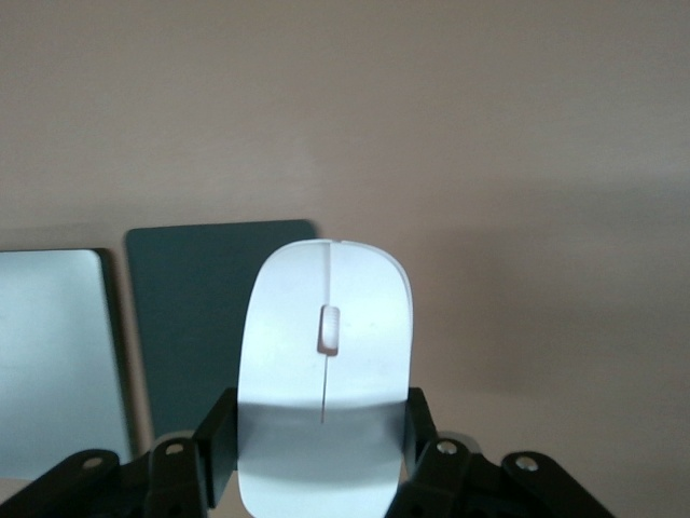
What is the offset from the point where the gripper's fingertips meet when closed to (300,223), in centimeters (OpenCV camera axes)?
(-2.5, -9.1, 14.0)

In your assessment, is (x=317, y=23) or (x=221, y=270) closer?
(x=317, y=23)

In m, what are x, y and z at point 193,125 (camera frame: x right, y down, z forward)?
(-0.114, -0.102, 0.307)

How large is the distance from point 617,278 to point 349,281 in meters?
0.222

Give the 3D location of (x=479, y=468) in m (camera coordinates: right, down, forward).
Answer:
(0.036, 0.056, 0.113)

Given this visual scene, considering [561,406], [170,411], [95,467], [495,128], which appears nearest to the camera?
[95,467]

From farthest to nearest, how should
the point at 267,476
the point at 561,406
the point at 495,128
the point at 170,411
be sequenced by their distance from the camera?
1. the point at 170,411
2. the point at 561,406
3. the point at 495,128
4. the point at 267,476

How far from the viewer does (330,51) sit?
0.283m

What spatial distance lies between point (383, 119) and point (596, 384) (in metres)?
0.236

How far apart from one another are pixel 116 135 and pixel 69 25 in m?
0.086

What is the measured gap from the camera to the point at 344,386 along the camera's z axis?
14.5 centimetres

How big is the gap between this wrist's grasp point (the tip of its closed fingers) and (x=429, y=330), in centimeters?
15.5

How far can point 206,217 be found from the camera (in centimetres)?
31.7

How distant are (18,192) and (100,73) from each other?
123 mm

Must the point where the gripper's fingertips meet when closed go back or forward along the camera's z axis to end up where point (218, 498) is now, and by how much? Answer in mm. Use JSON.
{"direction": "back", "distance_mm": 37}

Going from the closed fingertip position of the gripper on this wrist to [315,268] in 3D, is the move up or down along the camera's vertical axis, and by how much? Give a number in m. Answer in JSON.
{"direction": "up", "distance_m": 0.061}

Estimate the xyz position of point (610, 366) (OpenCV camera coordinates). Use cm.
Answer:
(18.1, 7.1, 28.5)

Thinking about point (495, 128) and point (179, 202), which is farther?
point (179, 202)

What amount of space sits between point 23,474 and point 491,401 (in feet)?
1.391

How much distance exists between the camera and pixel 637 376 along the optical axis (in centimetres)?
28.3

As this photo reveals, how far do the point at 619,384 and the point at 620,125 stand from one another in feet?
0.568

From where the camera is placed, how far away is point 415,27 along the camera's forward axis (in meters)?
0.271

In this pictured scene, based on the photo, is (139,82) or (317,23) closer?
(317,23)

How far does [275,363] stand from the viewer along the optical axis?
0.472 ft

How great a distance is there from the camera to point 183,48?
0.299 meters

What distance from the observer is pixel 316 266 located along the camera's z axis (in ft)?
0.471

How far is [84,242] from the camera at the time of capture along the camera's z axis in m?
0.338
